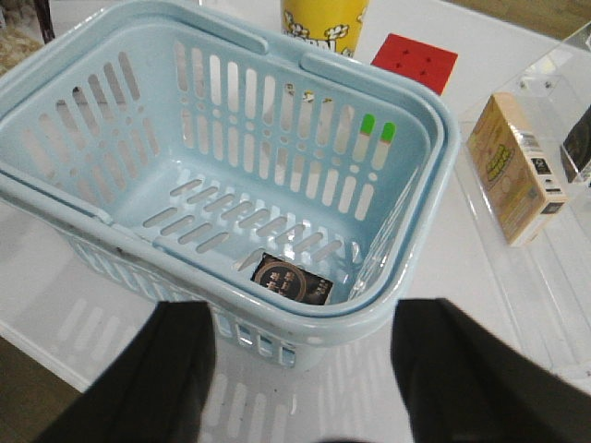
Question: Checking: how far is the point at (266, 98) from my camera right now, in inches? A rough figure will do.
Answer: 17

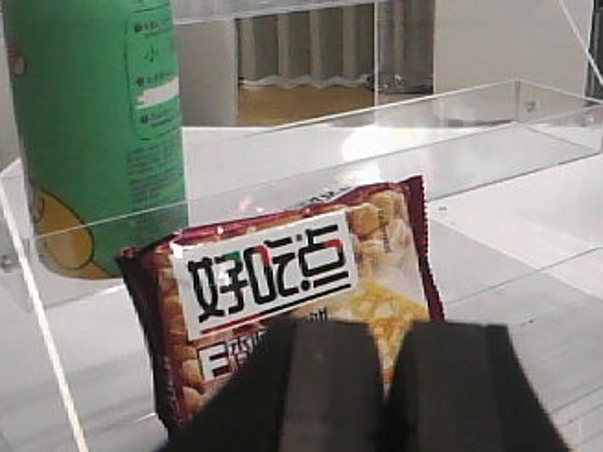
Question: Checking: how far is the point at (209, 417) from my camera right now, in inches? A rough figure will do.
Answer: 4

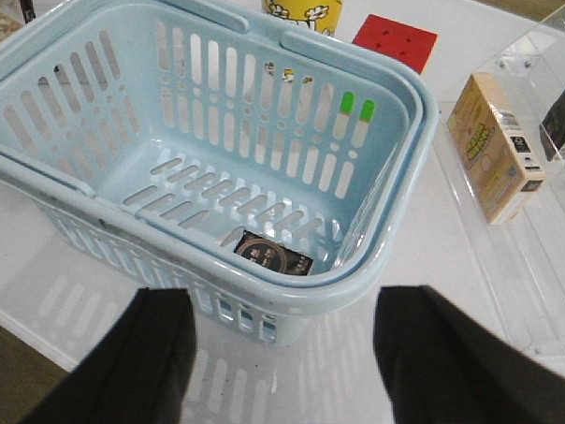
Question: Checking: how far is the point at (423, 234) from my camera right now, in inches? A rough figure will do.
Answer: 20

